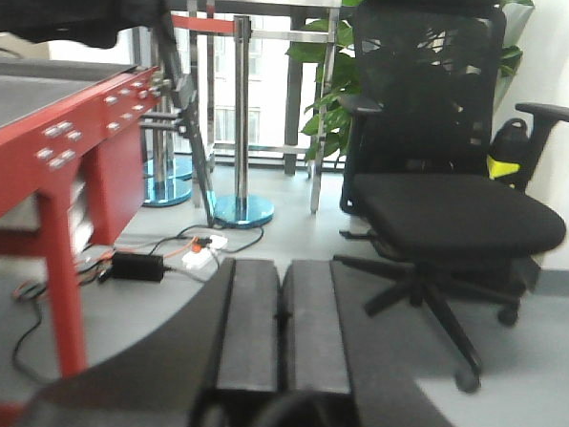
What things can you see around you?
An office chair, a red-framed table, metal poles on round bases, cables, a power strip, a leafy plant and a window.

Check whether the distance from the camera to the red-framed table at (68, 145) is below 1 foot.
No.

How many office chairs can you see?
One.

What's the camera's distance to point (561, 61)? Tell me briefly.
That's 5.2 feet.

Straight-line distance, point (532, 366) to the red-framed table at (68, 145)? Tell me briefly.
About 4.4 feet, straight-line.

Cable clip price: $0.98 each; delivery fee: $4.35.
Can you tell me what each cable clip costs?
Each cable clip costs $0.98.

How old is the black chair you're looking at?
I can't tell the chair's age from what I see.

